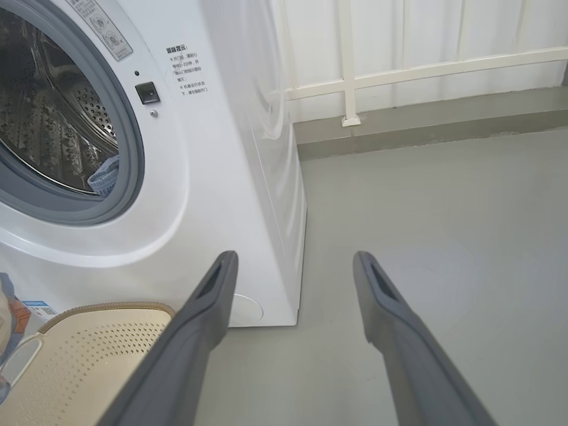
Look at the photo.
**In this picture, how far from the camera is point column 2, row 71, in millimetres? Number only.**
502

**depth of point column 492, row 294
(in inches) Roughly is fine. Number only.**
21

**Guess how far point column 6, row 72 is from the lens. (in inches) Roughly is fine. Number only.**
20

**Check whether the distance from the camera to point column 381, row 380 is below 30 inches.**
yes

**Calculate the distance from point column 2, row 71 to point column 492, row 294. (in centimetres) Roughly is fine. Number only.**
99

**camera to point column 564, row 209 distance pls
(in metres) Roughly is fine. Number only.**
0.64

